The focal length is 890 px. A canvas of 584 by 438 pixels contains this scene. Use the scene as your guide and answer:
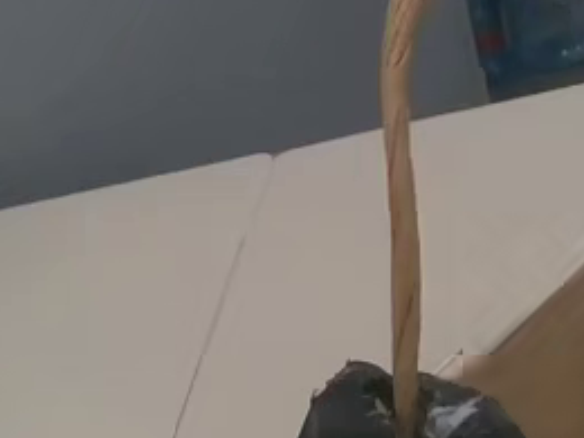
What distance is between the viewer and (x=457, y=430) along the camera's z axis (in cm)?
7.5

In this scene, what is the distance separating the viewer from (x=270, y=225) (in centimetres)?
54.6

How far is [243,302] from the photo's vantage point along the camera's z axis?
0.486 metres

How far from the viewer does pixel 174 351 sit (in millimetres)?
469

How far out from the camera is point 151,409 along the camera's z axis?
43.4 cm
